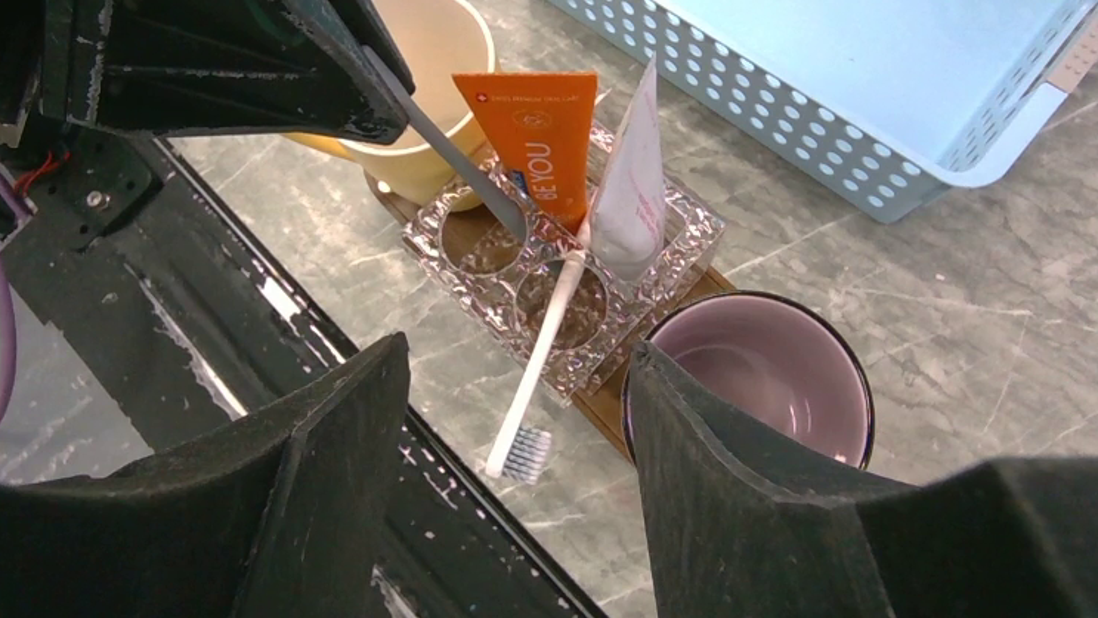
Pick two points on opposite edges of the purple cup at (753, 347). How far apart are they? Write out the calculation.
Real size ≈ 7.6 cm
Opposite edges: (682, 307), (872, 415)
Size in the image = √((872 − 682)² + (415 − 307)²) = 219 px
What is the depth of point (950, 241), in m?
0.346
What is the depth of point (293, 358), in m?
0.378
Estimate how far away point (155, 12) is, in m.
0.137
